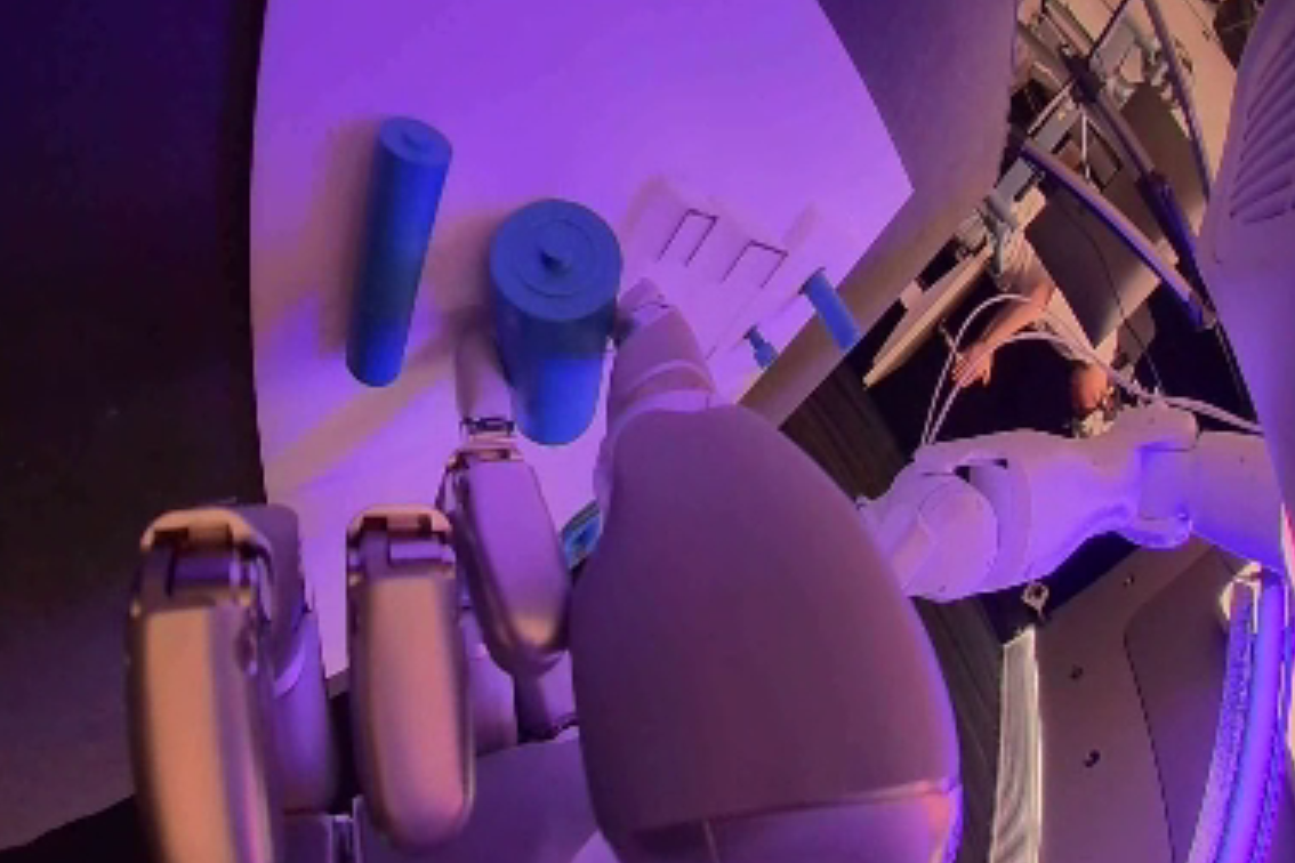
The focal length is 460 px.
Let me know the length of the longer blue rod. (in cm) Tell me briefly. It's 4.8 cm long.
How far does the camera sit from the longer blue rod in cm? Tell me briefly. 7.9 cm from the camera.
